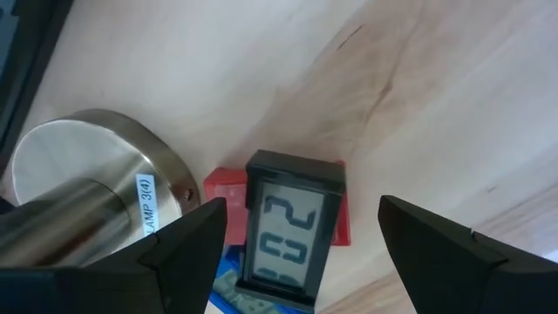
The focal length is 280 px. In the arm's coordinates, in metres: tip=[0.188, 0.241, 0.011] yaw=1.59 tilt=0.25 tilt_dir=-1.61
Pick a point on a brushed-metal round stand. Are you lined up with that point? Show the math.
Brushed-metal round stand: pixel (83, 188)
Spot straight below the gripper: (306, 209)
Offset right in the image: about -0.101 m
Offset up in the image: about 0.000 m
Image right, in the arm's axes = (cos(yaw), sin(yaw)) = (cos(1.59), sin(1.59)) = (-0.019, 1.000)
Image up, in the arm's axes = (-sin(yaw), cos(yaw)) = (-1.000, -0.019)
Move = offset right * image right + offset up * image up = -0.101 * (-0.019, 1.000) + 0.000 * (-1.000, -0.019) = (0.002, -0.101) m
Target = tip + move = (0.188, 0.241) + (0.002, -0.101) = (0.190, 0.140) m
Distance to move = sqrt(0.002^2 + (-0.101)^2) = 0.101 m
Lined up (within 0.02 m)? 0.101 >= 0.02, so no
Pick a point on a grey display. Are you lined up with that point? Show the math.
Grey display: pixel (286, 228)
Spot straight below the gripper: (306, 209)
Offset right in the image: about -0.006 m
Offset up in the image: about -0.005 m
Image right, in the arm's axes = (cos(yaw), sin(yaw)) = (cos(1.59), sin(1.59)) = (-0.019, 1.000)
Image up, in the arm's axes = (-sin(yaw), cos(yaw)) = (-1.000, -0.019)
Move = offset right * image right + offset up * image up = -0.006 * (-0.019, 1.000) + (-0.005) * (-1.000, -0.019) = (0.005, -0.006) m
Target = tip + move = (0.188, 0.241) + (0.005, -0.006) = (0.193, 0.235) m
Distance to move = sqrt(0.005^2 + (-0.006)^2) = 0.008 m
Lined up (within 0.02 m)? 0.008 < 0.02, so yes
